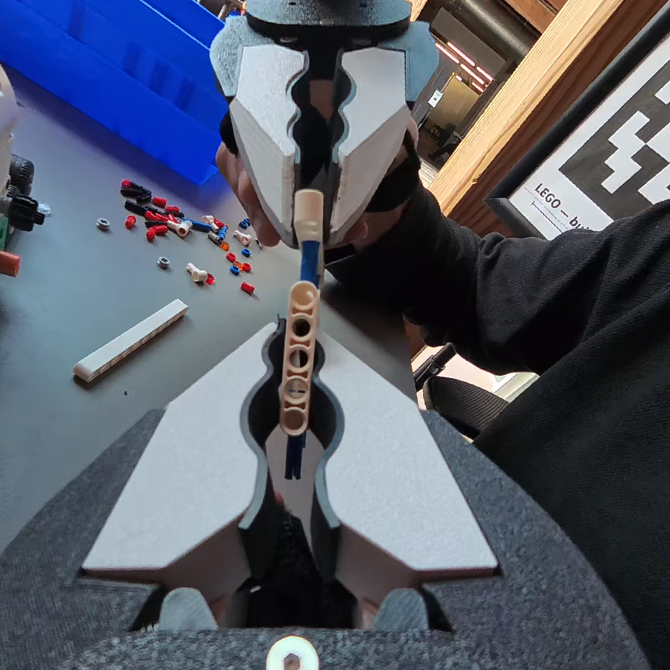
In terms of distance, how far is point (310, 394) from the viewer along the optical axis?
108 mm

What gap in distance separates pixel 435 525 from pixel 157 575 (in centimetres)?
4.5

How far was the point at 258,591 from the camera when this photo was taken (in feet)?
0.472

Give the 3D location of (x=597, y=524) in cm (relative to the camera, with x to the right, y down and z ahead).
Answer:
(16.7, 12.5, 27.6)

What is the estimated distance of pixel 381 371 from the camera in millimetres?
341

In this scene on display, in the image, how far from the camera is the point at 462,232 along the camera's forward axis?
0.421 m

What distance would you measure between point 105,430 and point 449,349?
2.038ft

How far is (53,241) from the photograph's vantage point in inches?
9.34

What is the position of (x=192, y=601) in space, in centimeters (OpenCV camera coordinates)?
(-2.0, 3.7, 5.4)

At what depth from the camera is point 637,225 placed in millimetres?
365

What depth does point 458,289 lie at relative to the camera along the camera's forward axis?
1.355 feet

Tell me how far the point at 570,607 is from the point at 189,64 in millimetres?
408

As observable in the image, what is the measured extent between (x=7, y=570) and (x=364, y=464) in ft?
0.200

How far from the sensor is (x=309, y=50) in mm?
192

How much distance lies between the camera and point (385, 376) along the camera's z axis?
1.115ft

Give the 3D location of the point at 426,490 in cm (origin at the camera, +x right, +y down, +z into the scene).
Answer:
(1.6, 2.9, 7.6)
